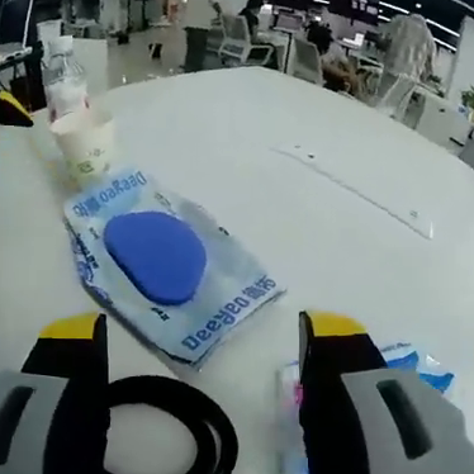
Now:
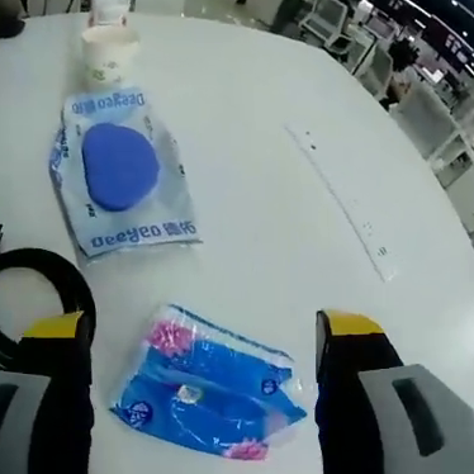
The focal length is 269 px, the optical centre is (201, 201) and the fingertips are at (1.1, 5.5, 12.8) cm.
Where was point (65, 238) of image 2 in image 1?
[148, 356]
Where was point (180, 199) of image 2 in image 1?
[241, 260]
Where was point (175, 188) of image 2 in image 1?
[228, 251]
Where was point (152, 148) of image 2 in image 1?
[182, 222]
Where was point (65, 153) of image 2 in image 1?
[93, 264]
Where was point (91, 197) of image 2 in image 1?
[150, 298]
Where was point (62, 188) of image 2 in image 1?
[113, 302]
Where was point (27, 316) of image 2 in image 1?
[155, 459]
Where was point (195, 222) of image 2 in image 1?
[269, 274]
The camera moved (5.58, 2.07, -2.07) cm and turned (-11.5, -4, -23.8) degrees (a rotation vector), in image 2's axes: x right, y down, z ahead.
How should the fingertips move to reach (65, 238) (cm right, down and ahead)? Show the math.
Match in image 1: (148, 356)
Lens distortion: noticeable, but triangulation still works here
With the camera's turn undone = (148, 356) rotated by (11.5, 4, 23.8) degrees = (128, 264)
Shift in x = 128 - 65 = 63 px
Pixels from centre = 128 - 201 = -73 px
Depth = (focal length × move right - pixels from centre × move ahead) / shift = (269 × 5.58 - (-73) × (-2.07)) / 63 = (1501.02 - 151.11) / 63 = 1349.91 / 63 = 21.4 cm
Right of the camera ≈ -12.1 cm
Down from the camera ≈ 3.3 cm
Offset = (right, down, depth) - fingertips = (-12.1, 3.3, 21.4) - (1.1, 5.5, 12.8) = (-13.2, -2.2, 8.6) cm
Between the fingers? no
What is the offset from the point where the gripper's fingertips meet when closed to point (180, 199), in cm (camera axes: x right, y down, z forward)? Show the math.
Match in image 1: (241, 260)
Lens distortion: small
With the camera's turn undone = (241, 260) rotated by (11.5, 4, 23.8) degrees = (243, 222)
Shift in x = 243 - 180 = 63 px
Pixels from centre = 243 - 201 = 42 px
Depth = (focal length × move right - pixels from centre × move ahead) / shift = (269 × 5.58 - 42 × (-2.07)) / 63 = (1501.02 - (-86.94)) / 63 = 1587.96 / 63 = 25.2 cm
Right of the camera = (x - centre x) × depth / focal length = (180 - 201) × 25.2 / 269 = -2.0 cm
Down from the camera = (y - centre y) × depth / focal length = (199 - 201) × 25.2 / 269 = -0.2 cm
Offset = (right, down, depth) - fingertips = (-2.0, -0.2, 25.2) - (1.1, 5.5, 12.8) = (-3.1, -5.7, 12.4) cm
Between the fingers? no
